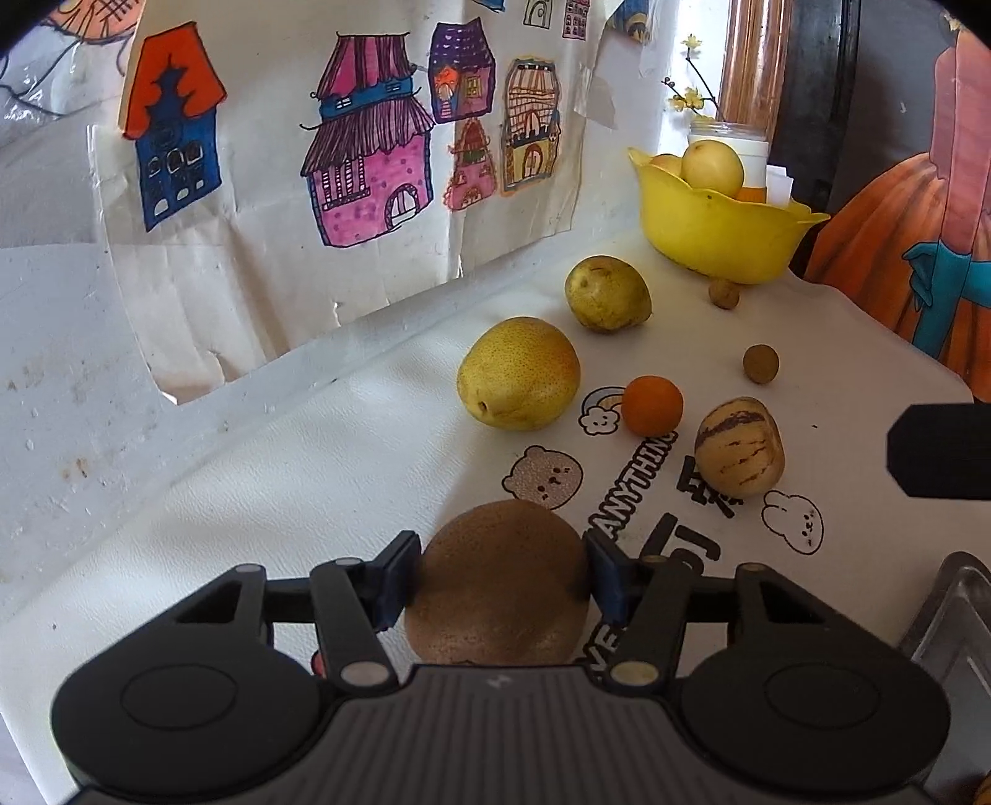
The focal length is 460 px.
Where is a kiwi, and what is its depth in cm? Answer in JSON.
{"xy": [503, 574], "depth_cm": 11.7}
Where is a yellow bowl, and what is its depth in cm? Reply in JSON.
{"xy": [720, 236], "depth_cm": 35.4}
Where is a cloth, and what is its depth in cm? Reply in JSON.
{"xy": [383, 454], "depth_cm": 21.4}
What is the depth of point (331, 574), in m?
0.096
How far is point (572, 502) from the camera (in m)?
0.202
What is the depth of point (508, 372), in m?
0.201
